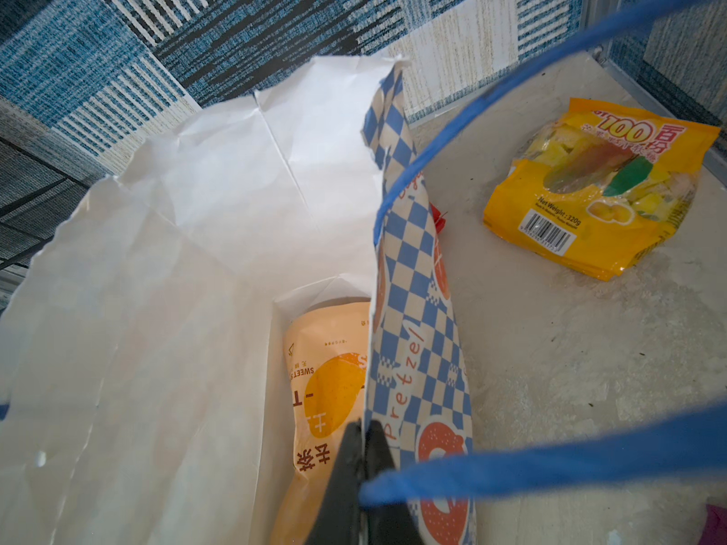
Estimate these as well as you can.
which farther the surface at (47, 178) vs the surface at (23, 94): The surface at (47, 178)
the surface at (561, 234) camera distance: 29.0 cm
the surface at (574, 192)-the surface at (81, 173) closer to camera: The surface at (574, 192)
